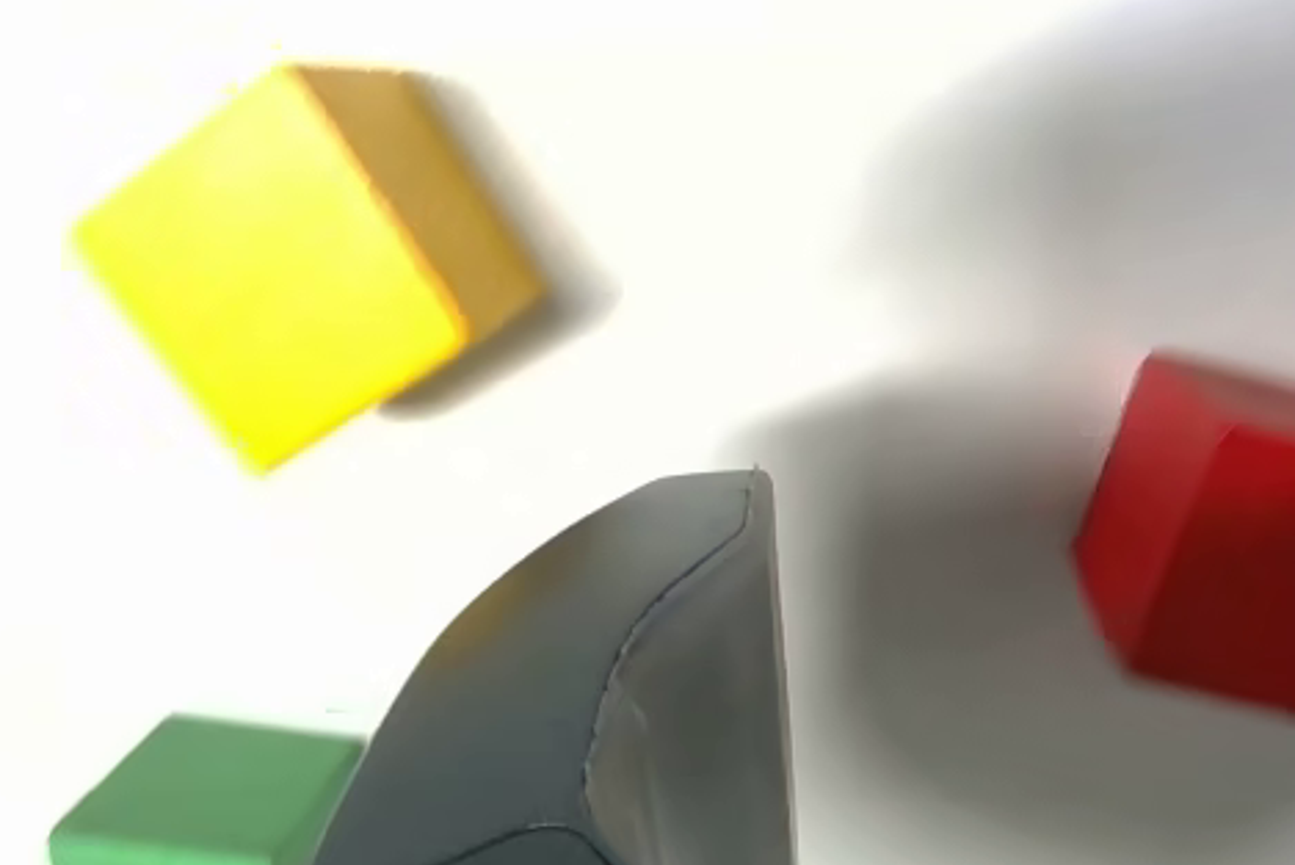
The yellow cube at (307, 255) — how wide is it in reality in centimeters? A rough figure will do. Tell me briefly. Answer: The yellow cube at (307, 255) is approximately 5 cm in width.
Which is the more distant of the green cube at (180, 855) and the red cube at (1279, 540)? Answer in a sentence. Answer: Measured from the camera, the farther of the green cube at (180, 855) and the red cube at (1279, 540) is the green cube.
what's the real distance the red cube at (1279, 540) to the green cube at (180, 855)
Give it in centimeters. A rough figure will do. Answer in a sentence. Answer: The vector from the red cube at (1279, 540) to the green cube at (180, 855) has a length of 18 cm.
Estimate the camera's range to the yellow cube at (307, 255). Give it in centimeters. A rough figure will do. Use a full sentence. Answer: The distance from the camera to the yellow cube at (307, 255) comes out to 14 cm.
